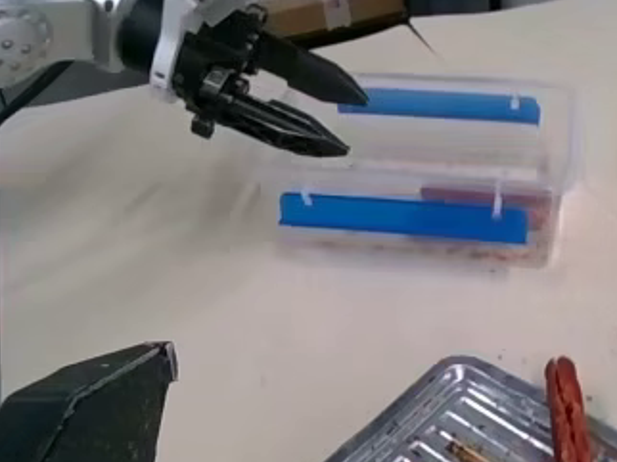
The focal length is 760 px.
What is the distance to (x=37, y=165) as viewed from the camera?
0.63 metres

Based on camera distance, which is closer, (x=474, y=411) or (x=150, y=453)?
(x=150, y=453)

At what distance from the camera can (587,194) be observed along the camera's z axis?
1.693ft

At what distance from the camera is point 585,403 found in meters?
0.37

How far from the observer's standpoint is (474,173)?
543mm

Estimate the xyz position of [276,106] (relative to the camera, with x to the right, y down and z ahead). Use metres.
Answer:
(-0.018, -0.074, 0.469)

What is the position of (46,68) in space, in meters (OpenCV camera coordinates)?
(-0.153, -0.095, 0.478)

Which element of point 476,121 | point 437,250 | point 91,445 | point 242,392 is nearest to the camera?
point 91,445

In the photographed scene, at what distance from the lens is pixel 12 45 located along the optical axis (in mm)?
418

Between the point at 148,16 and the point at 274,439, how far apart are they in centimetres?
24.0

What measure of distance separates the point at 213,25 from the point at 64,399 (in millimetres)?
382

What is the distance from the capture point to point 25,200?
1.930ft

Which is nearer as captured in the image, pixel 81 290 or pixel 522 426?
pixel 522 426

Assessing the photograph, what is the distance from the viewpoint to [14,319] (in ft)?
1.54

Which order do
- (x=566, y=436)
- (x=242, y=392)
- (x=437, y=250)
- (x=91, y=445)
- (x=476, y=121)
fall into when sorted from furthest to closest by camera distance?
(x=476, y=121) → (x=437, y=250) → (x=242, y=392) → (x=566, y=436) → (x=91, y=445)

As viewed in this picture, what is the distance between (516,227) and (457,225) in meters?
0.04

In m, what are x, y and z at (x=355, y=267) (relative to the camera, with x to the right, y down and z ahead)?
(0.030, 0.024, 0.480)

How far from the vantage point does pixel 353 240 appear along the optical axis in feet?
1.58

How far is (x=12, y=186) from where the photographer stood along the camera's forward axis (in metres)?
0.61

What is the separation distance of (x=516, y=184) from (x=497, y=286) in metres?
0.10

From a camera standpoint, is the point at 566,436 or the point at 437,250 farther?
the point at 437,250

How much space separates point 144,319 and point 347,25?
2.358ft

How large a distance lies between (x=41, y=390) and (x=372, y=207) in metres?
0.38
